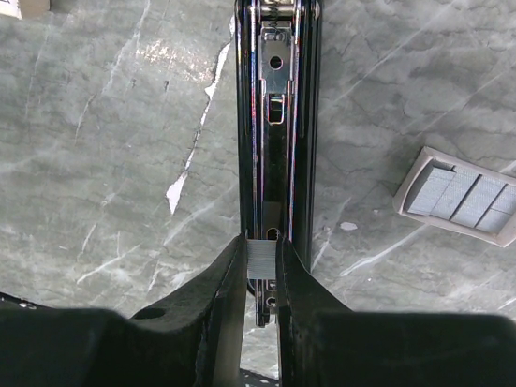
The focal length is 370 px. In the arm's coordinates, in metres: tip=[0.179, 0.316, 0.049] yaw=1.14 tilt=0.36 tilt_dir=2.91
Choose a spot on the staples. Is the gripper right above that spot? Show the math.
Staples: pixel (260, 261)
Where the gripper would land: (261, 244)
Offset right in the picture ≈ 0.000 m
Offset up in the picture ≈ -0.005 m
Picture right, in the arm's axes = (cos(yaw), sin(yaw)) = (cos(1.14), sin(1.14)) = (0.418, 0.909)
Picture up, in the arm's axes = (-sin(yaw), cos(yaw)) = (-0.909, 0.418)
Move = offset right × picture right + offset up × picture up = 0.000 × (0.418, 0.909) + (-0.005) × (-0.909, 0.418) = (0.005, -0.002) m
New position = tip + move = (0.179, 0.316) + (0.005, -0.002) = (0.184, 0.314) m
Distance to move = √(0.005² + (-0.002)²) = 0.005 m
Lined up (within 0.02 m)? 0.005 < 0.02, so yes
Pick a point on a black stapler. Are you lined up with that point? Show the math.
Black stapler: pixel (277, 126)
Where the gripper would land: (261, 244)
Offset right in the picture ≈ 0.005 m
Offset up in the picture ≈ 0.045 m
Picture right, in the arm's axes = (cos(yaw), sin(yaw)) = (cos(1.14), sin(1.14)) = (0.418, 0.909)
Picture up, in the arm's axes = (-sin(yaw), cos(yaw)) = (-0.909, 0.418)
Move = offset right × picture right + offset up × picture up = 0.005 × (0.418, 0.909) + 0.045 × (-0.909, 0.418) = (-0.039, 0.023) m
New position = tip + move = (0.179, 0.316) + (-0.039, 0.023) = (0.140, 0.339) m
Distance to move = √((-0.039)² + 0.023²) = 0.045 m
Lined up (within 0.02 m)? 0.045 ≥ 0.02, so no
